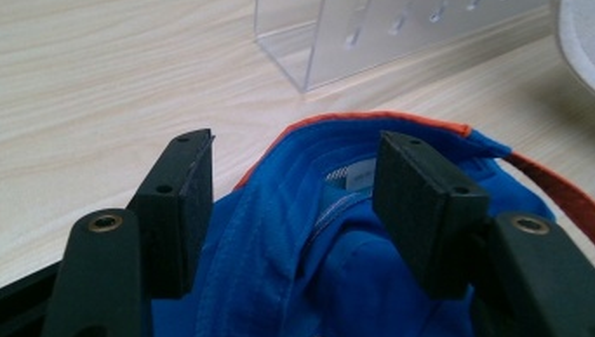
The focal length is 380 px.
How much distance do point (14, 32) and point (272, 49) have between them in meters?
0.177

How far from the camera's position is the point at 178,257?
78mm

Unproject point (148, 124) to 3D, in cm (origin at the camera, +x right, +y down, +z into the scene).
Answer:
(-8.6, -2.5, 21.1)

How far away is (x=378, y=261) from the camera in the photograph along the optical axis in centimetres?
14.1

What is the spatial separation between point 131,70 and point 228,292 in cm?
17.0

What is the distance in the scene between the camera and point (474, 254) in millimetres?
79

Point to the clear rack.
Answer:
(388,23)

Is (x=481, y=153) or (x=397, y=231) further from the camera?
(x=481, y=153)

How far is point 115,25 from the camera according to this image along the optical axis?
261 millimetres

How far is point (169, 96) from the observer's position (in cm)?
22.6

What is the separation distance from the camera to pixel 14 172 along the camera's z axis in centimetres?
17.9

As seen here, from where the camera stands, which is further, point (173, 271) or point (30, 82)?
point (30, 82)

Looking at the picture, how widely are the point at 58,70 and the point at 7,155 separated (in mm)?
69

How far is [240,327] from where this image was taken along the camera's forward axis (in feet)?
0.433

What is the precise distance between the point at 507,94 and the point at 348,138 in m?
0.164

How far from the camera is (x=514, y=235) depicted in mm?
70

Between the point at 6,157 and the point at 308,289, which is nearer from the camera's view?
the point at 308,289

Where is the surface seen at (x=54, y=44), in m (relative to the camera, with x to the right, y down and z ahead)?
(-0.163, -0.084, 0.239)
